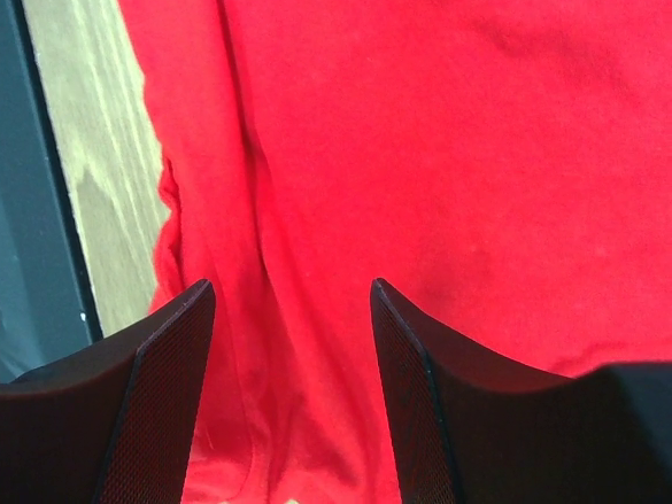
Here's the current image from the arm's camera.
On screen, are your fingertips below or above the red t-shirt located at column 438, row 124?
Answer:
Below
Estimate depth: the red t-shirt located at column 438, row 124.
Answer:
173 mm
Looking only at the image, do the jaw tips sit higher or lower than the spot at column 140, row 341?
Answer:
Higher
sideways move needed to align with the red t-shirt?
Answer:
Right by 57 mm
